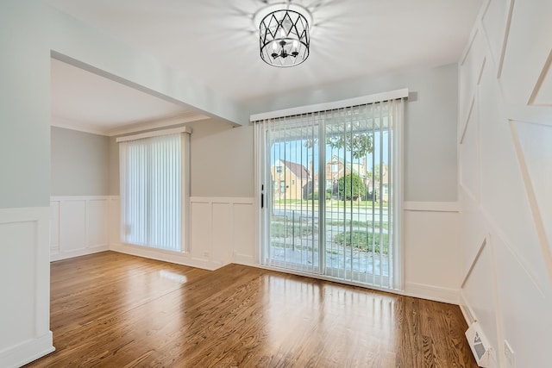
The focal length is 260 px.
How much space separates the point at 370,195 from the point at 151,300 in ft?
8.61

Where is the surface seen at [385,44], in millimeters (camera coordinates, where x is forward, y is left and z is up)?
(2234, -955, 1223)

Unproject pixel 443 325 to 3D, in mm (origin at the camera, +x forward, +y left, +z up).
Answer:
(2119, -1393, -1175)

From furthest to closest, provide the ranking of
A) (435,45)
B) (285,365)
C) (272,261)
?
(272,261), (435,45), (285,365)

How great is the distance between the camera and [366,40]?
2158 mm

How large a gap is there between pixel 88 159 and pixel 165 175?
6.03ft

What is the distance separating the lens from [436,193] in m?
2.61

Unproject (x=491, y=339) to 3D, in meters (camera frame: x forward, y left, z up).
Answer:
(1.58, -1.33, -0.96)

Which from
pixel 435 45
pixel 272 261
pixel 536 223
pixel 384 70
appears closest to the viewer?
pixel 536 223

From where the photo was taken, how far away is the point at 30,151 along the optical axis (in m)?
1.69

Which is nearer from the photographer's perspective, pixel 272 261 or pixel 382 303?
pixel 382 303

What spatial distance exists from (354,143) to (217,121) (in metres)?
2.18

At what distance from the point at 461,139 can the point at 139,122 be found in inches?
192

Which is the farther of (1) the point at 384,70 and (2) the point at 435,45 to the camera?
(1) the point at 384,70

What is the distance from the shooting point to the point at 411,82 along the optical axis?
8.92ft

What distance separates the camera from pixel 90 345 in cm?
189

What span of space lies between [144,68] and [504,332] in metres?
3.23

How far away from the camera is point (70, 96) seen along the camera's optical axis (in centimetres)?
334

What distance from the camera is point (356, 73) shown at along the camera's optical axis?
111 inches

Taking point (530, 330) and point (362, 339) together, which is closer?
point (530, 330)

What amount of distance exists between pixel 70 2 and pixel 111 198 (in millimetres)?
4369

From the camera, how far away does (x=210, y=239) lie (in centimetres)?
405

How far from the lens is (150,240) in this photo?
15.2 ft
